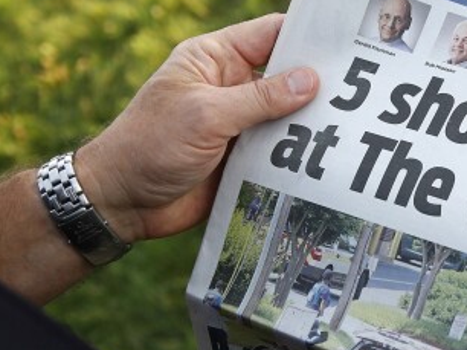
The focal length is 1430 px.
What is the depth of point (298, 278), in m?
0.749
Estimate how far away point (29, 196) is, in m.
0.824
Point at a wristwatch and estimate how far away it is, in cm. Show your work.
Location: (77, 213)
Opposite edges: (45, 162), (110, 262)
Size in the image = sqrt((110 - 45)^2 + (262 - 162)^2) = 119 px
True size ≈ 6.8 cm
Depth = focal length * true size / size in the image = 1430 * 6.8 / 119 = 81.7 cm
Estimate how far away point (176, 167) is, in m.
0.793
